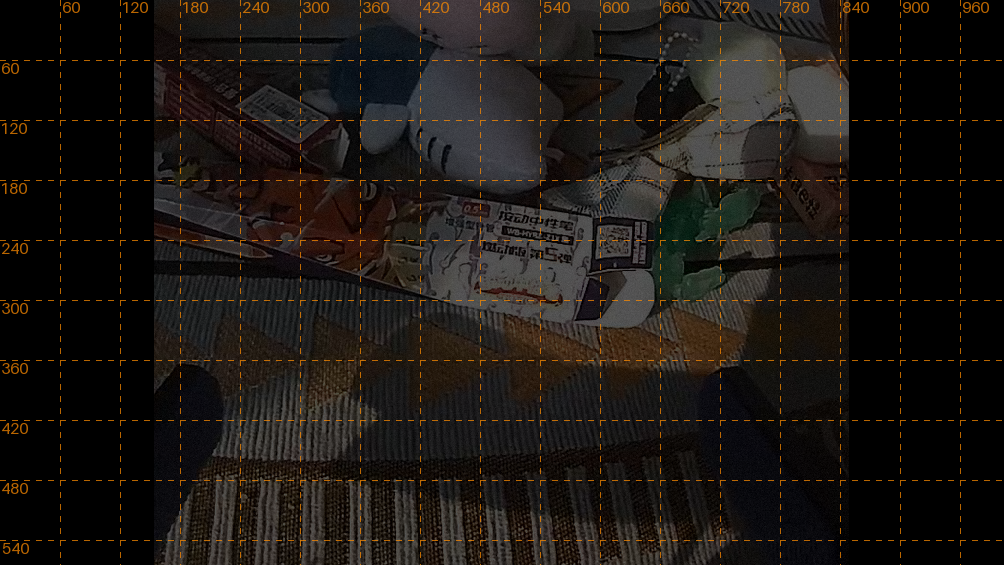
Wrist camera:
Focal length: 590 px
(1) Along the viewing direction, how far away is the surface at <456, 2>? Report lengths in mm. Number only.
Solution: 152
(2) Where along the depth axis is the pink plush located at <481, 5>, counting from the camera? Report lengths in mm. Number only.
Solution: 153
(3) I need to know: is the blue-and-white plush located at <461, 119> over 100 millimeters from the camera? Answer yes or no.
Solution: Yes
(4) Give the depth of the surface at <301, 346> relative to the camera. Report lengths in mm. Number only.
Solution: 150
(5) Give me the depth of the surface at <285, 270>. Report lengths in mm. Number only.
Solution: 163
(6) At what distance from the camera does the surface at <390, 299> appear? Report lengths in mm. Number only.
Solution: 164
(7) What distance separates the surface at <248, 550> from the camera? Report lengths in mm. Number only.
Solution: 115
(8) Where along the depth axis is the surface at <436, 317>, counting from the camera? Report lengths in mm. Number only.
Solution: 163
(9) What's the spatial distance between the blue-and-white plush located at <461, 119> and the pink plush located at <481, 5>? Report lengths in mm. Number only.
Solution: 34
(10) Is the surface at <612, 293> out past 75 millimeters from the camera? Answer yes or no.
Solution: Yes
